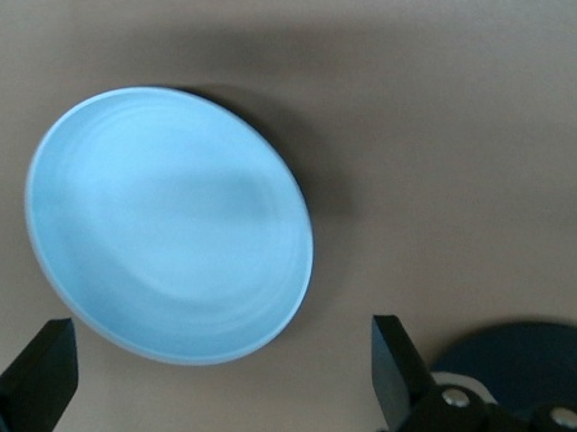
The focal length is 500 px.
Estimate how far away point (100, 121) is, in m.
0.333
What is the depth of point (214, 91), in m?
0.322
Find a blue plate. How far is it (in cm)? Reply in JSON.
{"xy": [169, 222], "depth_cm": 35.0}
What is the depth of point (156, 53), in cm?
32.4
